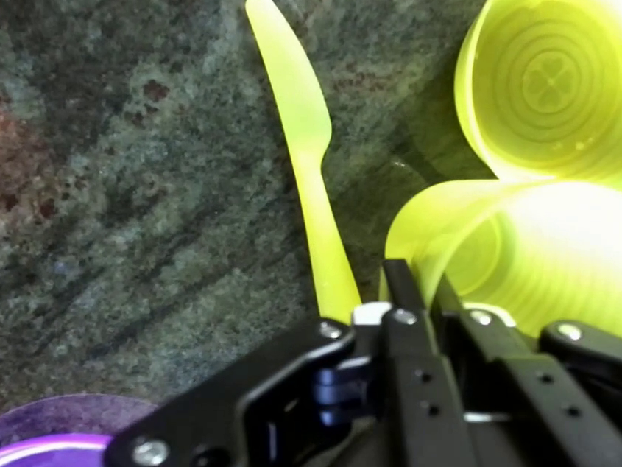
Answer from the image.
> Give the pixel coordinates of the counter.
x=130, y=233
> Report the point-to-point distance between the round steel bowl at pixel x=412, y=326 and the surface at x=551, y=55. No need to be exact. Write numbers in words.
Not found.
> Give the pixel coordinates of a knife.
x=307, y=159
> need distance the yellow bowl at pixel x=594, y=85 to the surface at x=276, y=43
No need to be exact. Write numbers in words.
Sixteen centimetres.
